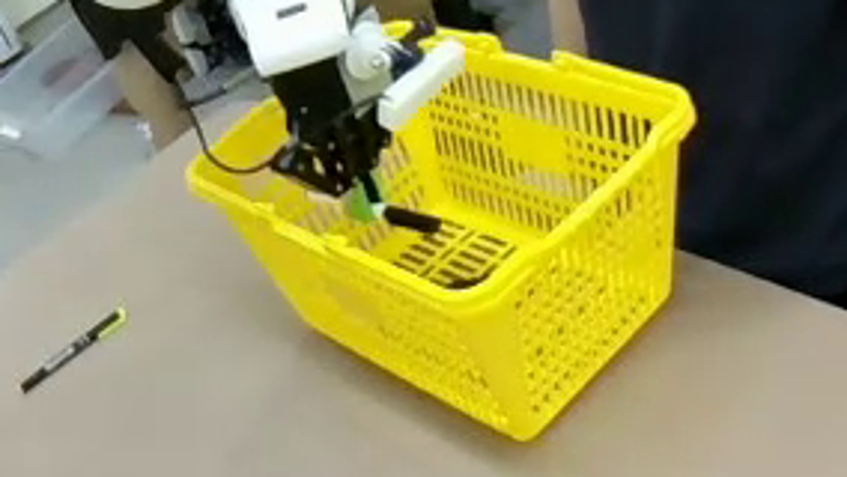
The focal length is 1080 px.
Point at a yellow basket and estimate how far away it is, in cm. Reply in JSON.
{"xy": [544, 162], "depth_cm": 90.6}
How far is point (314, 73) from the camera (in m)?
0.704
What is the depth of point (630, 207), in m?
0.747
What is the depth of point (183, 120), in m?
2.846
